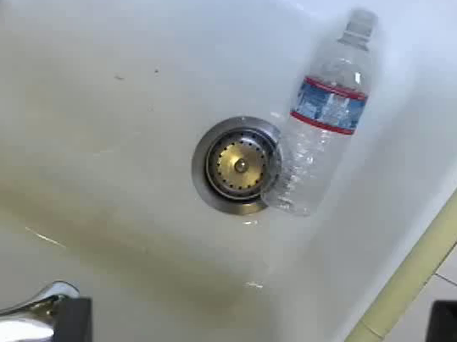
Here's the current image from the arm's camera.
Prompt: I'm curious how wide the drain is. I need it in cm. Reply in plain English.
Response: The breadth of the drain is about 8.5 cm.

